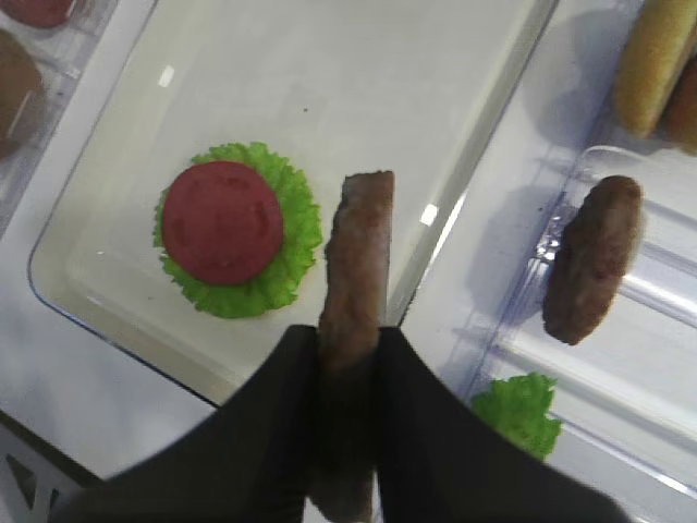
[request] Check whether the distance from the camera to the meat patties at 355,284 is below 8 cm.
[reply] no
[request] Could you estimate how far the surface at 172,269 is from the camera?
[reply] Roughly 35.9 cm.
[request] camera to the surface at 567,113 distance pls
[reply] The camera is 34.0 cm from the surface at 567,113.
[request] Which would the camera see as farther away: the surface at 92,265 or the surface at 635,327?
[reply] The surface at 92,265, by depth.
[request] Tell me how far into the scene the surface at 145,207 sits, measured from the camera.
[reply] The camera is 38.8 cm from the surface at 145,207.
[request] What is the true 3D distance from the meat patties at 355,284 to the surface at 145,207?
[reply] Estimated: 31.7 cm.
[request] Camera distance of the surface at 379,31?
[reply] Its depth is about 36.7 cm.
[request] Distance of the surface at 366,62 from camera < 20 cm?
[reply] no
